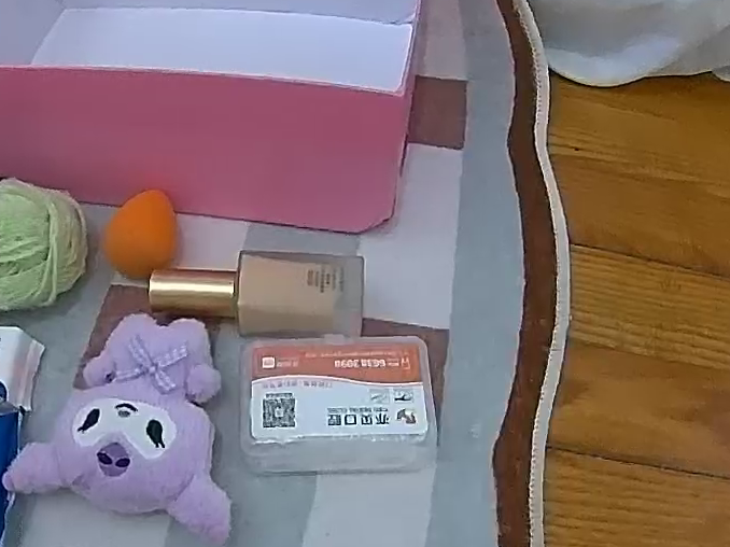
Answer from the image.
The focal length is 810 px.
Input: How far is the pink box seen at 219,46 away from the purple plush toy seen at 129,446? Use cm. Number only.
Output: 31.9
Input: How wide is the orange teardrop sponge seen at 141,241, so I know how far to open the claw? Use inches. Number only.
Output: 1.7
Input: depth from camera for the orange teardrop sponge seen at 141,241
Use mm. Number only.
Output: 416
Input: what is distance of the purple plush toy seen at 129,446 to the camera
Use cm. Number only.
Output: 35.1
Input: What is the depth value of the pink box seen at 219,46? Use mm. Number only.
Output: 527
